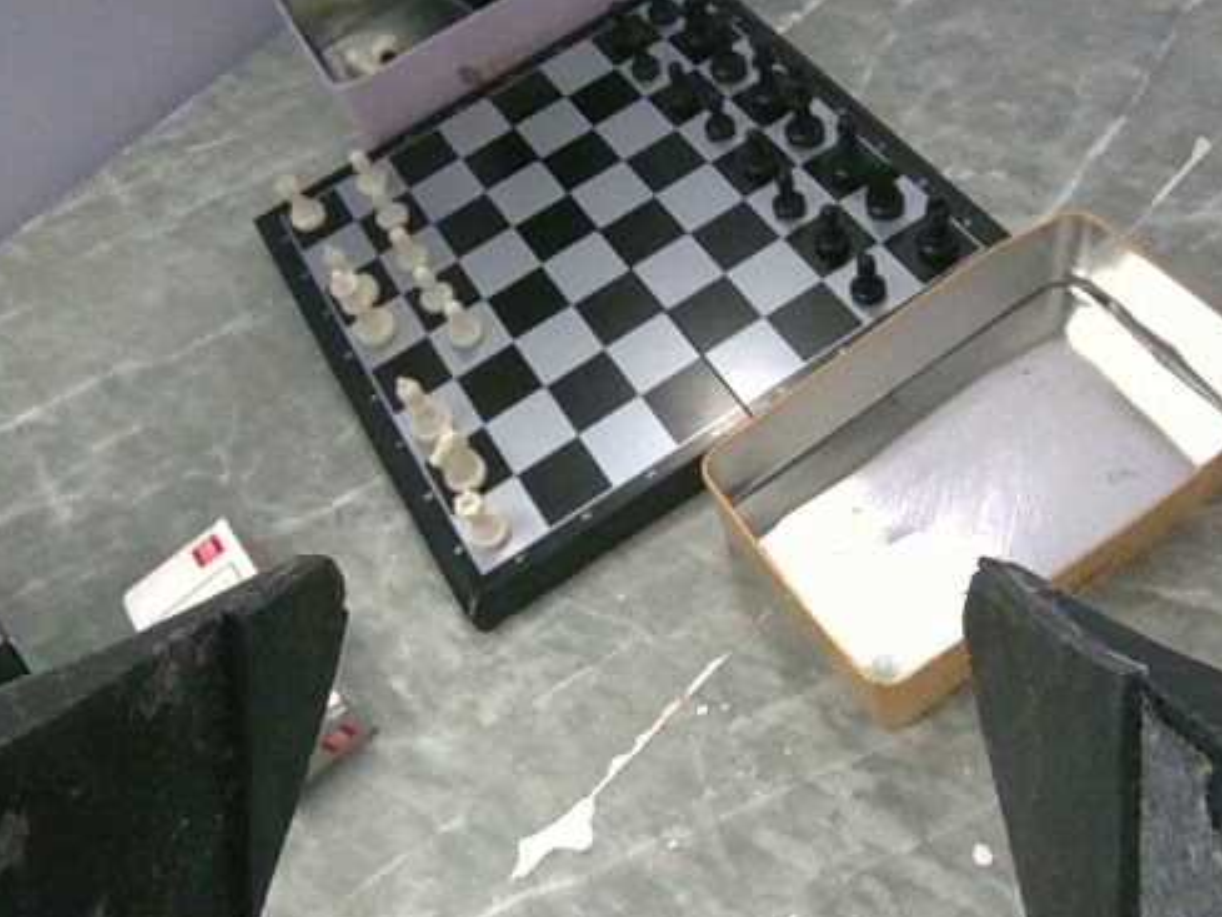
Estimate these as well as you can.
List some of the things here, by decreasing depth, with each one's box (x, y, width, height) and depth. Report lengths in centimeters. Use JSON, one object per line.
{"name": "black chess piece", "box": [825, 115, 40, 80], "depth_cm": 50.1}
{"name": "black chess piece", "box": [865, 162, 40, 60], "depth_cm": 48.4}
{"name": "white chess piece", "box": [395, 377, 57, 65], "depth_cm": 47.3}
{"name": "black chess piece", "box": [917, 197, 43, 73], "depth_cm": 47.0}
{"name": "white chess piece", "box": [430, 427, 57, 65], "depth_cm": 45.1}
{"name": "white chess piece", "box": [455, 490, 55, 60], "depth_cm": 44.4}

